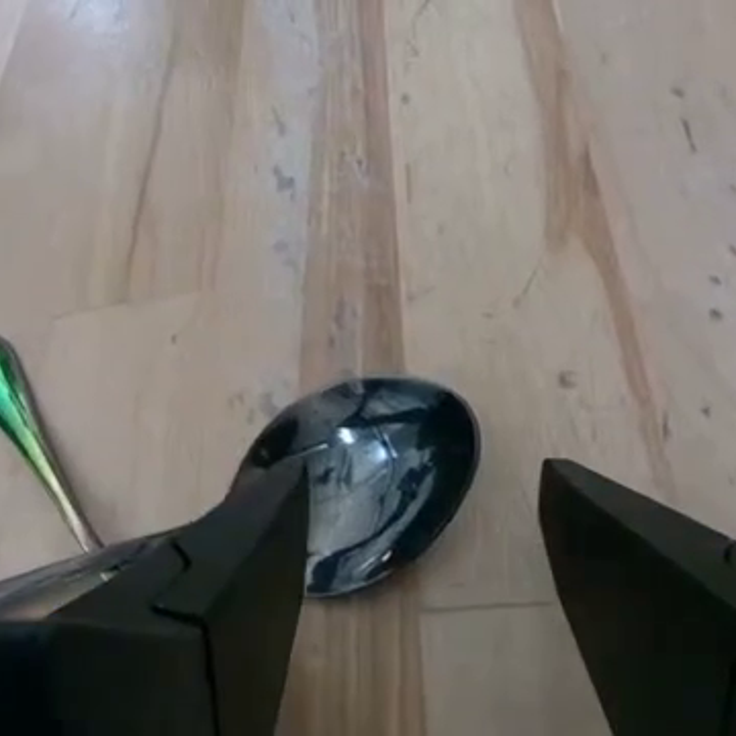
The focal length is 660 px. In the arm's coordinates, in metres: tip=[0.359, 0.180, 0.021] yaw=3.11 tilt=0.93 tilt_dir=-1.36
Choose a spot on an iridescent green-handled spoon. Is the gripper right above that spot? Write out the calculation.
Iridescent green-handled spoon: at (15, 418)
Going straight down, the gripper lands at: (432, 501)
Offset right in the image ≈ -0.100 m
Offset up in the image ≈ 0.031 m
Image right, in the arm's axes = (cos(yaw), sin(yaw)) = (cos(3.11), sin(3.11)) = (-1.000, 0.032)
Image up, in the arm's axes = (-sin(yaw), cos(yaw)) = (-0.032, -1.000)
Move = offset right × image right + offset up × image up = -0.100 × (-1.000, 0.032) + 0.031 × (-0.032, -1.000) = (0.099, -0.034) m
New position = tip + move = (0.359, 0.180) + (0.099, -0.034) = (0.458, 0.146) m
Length of the move = √(0.099² + (-0.034)²) = 0.105 m
Lined up (within 0.02 m)? 0.105 ≥ 0.02, so no
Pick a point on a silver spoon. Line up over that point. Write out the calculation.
Silver spoon: at (366, 481)
Going straight down, the gripper lands at: (432, 501)
Offset right in the image ≈ -0.011 m
Offset up in the image ≈ 0.004 m
Image right, in the arm's axes = (cos(yaw), sin(yaw)) = (cos(3.11), sin(3.11)) = (-1.000, 0.032)
Image up, in the arm's axes = (-sin(yaw), cos(yaw)) = (-0.032, -1.000)
Move = offset right × image right + offset up × image up = -0.011 × (-1.000, 0.032) + 0.004 × (-0.032, -1.000) = (0.011, -0.004) m
New position = tip + move = (0.359, 0.180) + (0.011, -0.004) = (0.370, 0.176) m
Length of the move = √(0.011² + (-0.004)²) = 0.012 m
Already lined up (within 0.02 m)? 0.012 < 0.02, so yes
